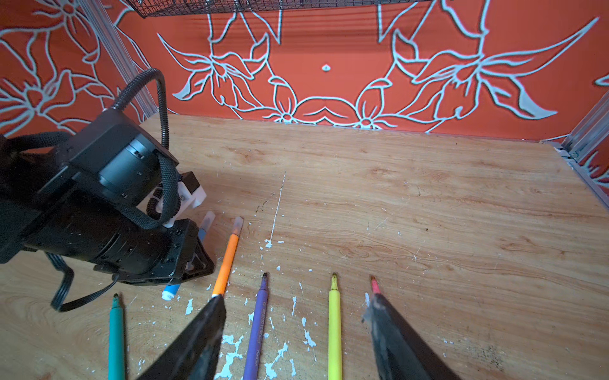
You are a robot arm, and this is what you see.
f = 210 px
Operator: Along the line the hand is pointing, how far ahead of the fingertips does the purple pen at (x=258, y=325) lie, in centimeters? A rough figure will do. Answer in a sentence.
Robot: The purple pen at (x=258, y=325) lies ahead of the gripper tips, along the gripper axis, by 11 cm.
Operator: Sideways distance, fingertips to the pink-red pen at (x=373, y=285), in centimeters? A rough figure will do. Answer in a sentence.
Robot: The arm's lateral step to align the jaws with the pink-red pen at (x=373, y=285) is 11 cm right.
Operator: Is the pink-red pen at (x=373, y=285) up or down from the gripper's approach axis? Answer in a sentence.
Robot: For pointing at the pink-red pen at (x=373, y=285), the required vertical shift in the tool frame is down.
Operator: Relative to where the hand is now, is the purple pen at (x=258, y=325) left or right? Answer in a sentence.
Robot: To bring the tool in line with the purple pen at (x=258, y=325), nudge it left.
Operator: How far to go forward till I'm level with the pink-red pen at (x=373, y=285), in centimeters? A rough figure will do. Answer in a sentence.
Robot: To be level with the pink-red pen at (x=373, y=285), the gripper must still advance 14 cm.
